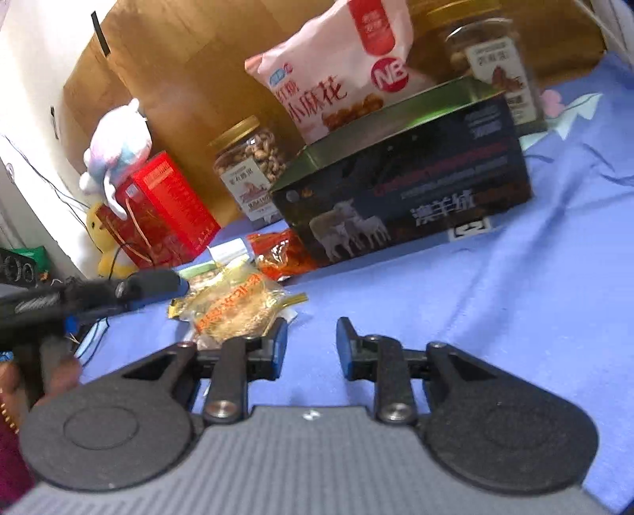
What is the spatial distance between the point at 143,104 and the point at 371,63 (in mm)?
444

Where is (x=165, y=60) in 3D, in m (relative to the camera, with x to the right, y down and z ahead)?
(-0.252, -0.340, 0.387)

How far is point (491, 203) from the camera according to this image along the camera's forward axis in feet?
0.60

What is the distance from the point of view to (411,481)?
0.04m

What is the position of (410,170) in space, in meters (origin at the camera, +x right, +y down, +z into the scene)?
(0.070, -0.058, 0.189)

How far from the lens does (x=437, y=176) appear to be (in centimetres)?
18.6

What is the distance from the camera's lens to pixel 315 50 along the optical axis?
289mm

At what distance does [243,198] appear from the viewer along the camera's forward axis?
0.42 meters

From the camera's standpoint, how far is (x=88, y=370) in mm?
382

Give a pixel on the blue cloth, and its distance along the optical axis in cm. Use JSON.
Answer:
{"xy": [456, 301], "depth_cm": 15.2}

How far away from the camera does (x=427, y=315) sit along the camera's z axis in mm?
159

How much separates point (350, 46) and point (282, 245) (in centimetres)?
24.5

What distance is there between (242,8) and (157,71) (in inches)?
7.89

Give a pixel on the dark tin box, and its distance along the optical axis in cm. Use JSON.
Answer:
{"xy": [400, 202], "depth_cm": 20.7}

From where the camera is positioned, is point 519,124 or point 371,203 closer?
point 371,203

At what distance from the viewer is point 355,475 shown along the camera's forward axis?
39 mm

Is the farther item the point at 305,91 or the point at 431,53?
the point at 305,91

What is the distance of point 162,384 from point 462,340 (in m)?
0.13

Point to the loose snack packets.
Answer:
(238, 305)

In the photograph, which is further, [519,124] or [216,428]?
[519,124]
